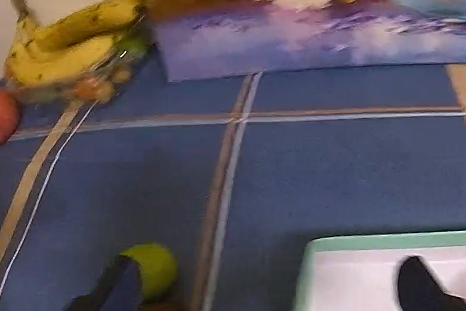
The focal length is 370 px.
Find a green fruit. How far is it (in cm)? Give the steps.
Pixel: (156, 261)
Opposite edges: (142, 244), (165, 292)
Apparent size = √((165 - 142)² + (292 - 244)²) = 53 px
Physical size ≈ 3.4 cm
Distance from the camera = focal length × physical size / apparent size = 370 × 3.4 / 53 = 23.7 cm
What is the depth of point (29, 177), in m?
0.339
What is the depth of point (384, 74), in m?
0.327
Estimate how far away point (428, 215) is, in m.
0.223
